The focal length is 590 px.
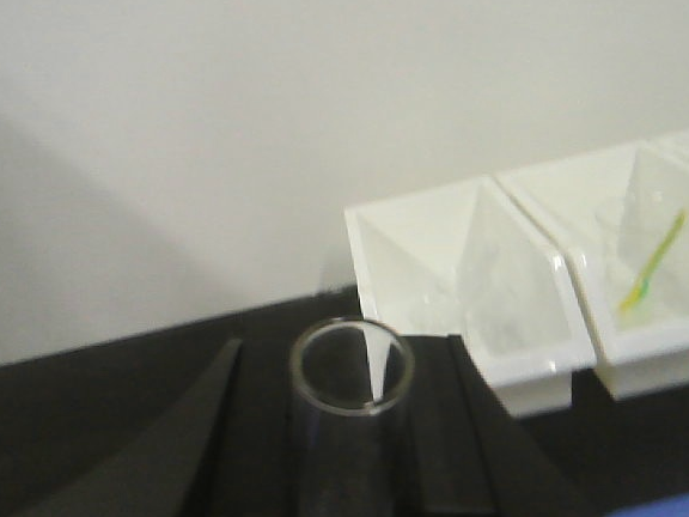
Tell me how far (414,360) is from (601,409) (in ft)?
1.366

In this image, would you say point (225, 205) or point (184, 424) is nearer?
point (184, 424)

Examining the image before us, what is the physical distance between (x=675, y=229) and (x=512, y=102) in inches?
8.38

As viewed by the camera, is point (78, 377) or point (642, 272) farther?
point (78, 377)

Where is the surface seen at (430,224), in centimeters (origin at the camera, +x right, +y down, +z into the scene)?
(8.9, -3.6, 61.6)

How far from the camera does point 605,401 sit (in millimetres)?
465

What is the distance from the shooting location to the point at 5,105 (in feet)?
1.976

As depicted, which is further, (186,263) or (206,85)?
(186,263)

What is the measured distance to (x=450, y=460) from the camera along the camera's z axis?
0.260 feet

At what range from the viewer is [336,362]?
0.096m

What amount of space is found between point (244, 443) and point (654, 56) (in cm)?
67.9

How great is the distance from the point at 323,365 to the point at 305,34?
55.4 centimetres

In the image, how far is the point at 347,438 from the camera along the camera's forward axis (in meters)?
0.084

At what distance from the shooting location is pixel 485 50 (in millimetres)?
605

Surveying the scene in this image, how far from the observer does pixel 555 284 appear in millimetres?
433

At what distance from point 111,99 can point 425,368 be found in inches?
23.52

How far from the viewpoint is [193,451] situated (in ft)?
0.250

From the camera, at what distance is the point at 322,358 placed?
95mm

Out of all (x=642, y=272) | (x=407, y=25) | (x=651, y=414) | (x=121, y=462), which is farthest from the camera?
(x=407, y=25)

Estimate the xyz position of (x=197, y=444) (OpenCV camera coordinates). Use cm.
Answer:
(-1.9, 2.4, 7.8)

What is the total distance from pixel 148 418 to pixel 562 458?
0.377 metres

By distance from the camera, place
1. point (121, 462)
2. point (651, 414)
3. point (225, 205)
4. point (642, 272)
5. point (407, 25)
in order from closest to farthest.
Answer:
1. point (121, 462)
2. point (651, 414)
3. point (642, 272)
4. point (407, 25)
5. point (225, 205)

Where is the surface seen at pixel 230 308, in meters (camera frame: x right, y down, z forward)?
(-0.138, 0.060, 0.710)
